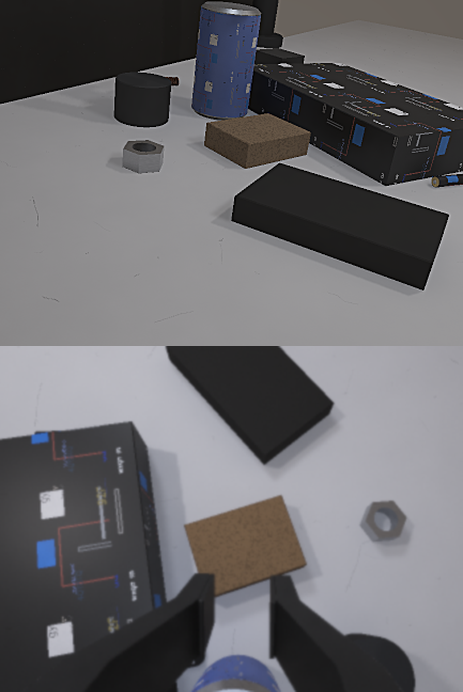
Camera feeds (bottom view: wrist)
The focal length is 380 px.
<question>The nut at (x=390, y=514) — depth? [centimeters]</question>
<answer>That's 32 cm.</answer>
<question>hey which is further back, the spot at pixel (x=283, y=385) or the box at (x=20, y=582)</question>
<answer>That's the spot at pixel (x=283, y=385).</answer>
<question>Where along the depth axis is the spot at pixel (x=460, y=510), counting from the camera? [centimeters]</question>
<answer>33 cm.</answer>
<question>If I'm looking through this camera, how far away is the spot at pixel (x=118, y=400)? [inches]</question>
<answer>The spot at pixel (x=118, y=400) sits about 14 in away.</answer>
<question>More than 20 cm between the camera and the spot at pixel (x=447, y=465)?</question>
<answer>Yes</answer>
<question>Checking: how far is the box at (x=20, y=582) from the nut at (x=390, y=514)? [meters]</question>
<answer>Estimated: 0.29 m.</answer>
